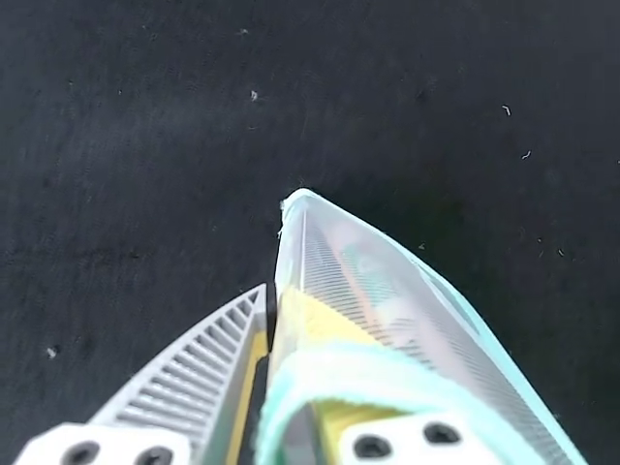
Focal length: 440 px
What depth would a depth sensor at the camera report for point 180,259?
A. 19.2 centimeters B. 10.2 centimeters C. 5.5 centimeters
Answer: A
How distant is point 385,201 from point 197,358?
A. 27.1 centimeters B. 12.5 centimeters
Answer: B
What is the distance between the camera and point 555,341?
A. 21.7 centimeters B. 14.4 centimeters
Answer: A
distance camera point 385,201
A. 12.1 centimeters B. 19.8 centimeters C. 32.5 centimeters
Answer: B
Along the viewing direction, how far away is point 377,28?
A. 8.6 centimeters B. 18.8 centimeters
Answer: B
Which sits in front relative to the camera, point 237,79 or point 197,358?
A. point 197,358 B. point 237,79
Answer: A
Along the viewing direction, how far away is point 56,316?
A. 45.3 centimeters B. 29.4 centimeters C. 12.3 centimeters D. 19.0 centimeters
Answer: D
